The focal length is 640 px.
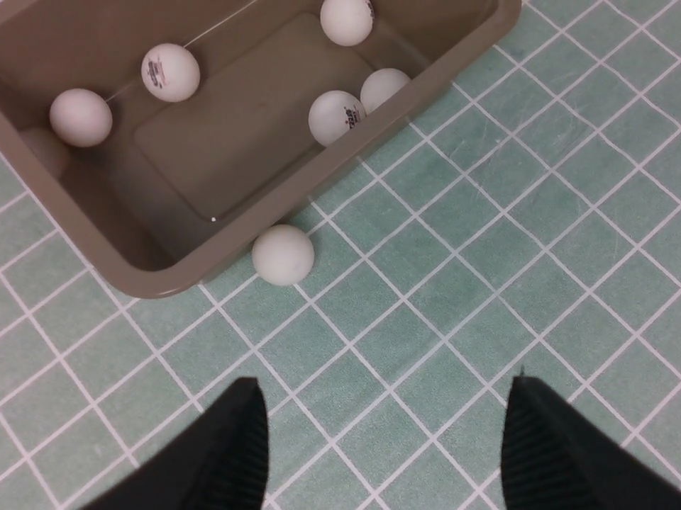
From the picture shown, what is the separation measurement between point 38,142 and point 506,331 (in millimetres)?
315

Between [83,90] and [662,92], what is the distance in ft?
1.395

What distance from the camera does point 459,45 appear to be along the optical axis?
389 mm

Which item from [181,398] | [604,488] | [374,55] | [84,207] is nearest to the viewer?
[604,488]

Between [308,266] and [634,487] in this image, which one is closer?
[634,487]

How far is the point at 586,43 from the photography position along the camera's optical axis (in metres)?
0.502

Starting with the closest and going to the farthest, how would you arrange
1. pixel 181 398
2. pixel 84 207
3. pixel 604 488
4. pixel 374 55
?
pixel 604 488
pixel 84 207
pixel 181 398
pixel 374 55

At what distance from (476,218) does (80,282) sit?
27.0 centimetres

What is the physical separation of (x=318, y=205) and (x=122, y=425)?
0.621 ft

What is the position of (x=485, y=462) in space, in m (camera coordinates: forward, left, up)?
(0.376, -0.086, -0.124)

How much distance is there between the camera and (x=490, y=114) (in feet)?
1.568

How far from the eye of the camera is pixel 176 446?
9.0cm

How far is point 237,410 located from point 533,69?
45.9 cm

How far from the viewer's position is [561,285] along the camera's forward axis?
1.379ft

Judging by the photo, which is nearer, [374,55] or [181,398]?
[181,398]

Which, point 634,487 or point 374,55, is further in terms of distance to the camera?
point 374,55

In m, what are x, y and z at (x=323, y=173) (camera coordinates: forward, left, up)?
(0.355, 0.009, 0.045)

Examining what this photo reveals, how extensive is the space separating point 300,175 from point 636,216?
0.244 m

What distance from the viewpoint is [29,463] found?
38.9 centimetres

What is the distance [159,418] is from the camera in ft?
1.297

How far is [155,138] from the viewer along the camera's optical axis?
0.475 meters

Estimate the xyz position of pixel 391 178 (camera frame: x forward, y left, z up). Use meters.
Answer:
(0.458, -0.037, 0.055)

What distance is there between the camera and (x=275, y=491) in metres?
0.375
